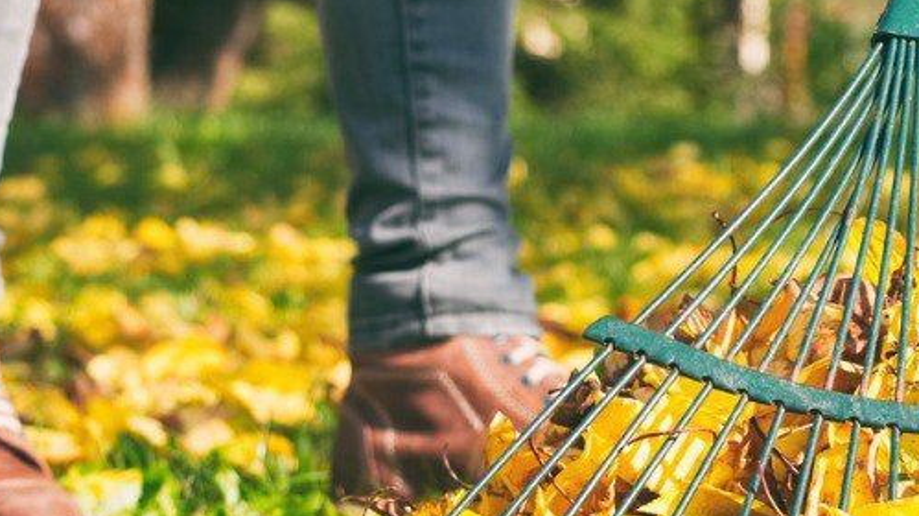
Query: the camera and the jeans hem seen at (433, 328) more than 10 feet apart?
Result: No
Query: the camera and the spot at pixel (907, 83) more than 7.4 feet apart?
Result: No
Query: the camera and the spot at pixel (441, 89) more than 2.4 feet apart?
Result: Yes
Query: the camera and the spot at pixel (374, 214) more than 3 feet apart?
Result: Yes
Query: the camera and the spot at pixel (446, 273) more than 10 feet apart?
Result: No
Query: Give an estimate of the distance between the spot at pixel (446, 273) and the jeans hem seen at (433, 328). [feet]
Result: ~0.1 feet
